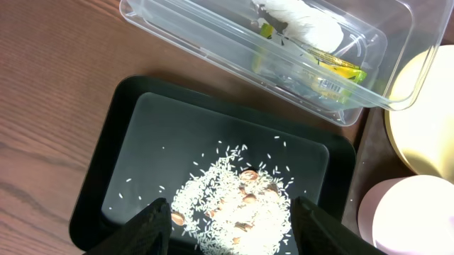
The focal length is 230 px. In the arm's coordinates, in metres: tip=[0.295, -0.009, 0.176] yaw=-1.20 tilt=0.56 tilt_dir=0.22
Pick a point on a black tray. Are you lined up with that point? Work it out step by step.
Black tray: pixel (167, 123)
Going straight down, the gripper lands at: (213, 170)
Error right in the image ≈ -0.056 m
Error up in the image ≈ 0.057 m
Image right, in the arm's axes = (cos(yaw), sin(yaw)) = (cos(-1.20), sin(-1.20)) = (0.362, -0.932)
Image up, in the arm's axes = (-sin(yaw), cos(yaw)) = (0.932, 0.362)
Move = error right × image right + error up × image up = -0.056 × (0.362, -0.932) + 0.057 × (0.932, 0.362) = (0.033, 0.073) m
Target = tip + move = (0.295, -0.009) + (0.033, 0.073) = (0.328, 0.064) m
Distance to move = √(0.033² + 0.073²) = 0.080 m
Lined up (within 0.02 m)? 0.080 ≥ 0.02, so no
